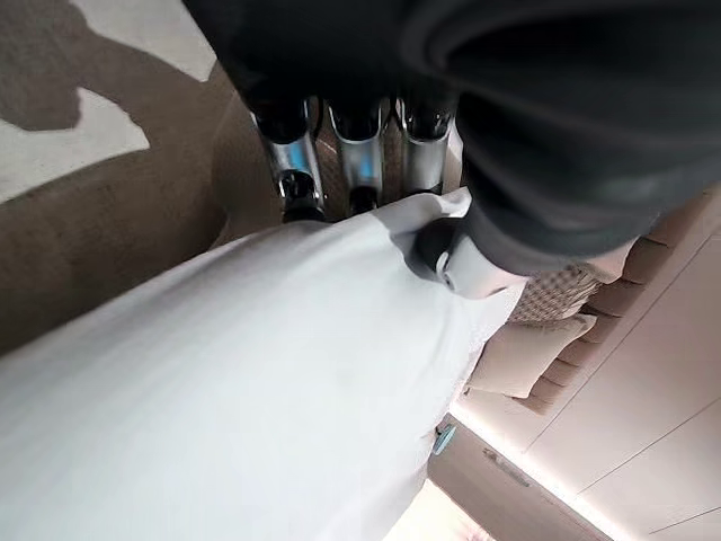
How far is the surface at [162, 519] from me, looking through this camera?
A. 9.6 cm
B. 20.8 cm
A
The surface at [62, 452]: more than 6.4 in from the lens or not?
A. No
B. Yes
A
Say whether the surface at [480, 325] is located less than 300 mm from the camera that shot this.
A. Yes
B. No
A
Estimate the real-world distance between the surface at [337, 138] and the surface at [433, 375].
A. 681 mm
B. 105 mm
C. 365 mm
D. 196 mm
B
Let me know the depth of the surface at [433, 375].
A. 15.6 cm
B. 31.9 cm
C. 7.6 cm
A
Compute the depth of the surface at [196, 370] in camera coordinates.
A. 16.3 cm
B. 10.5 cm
B
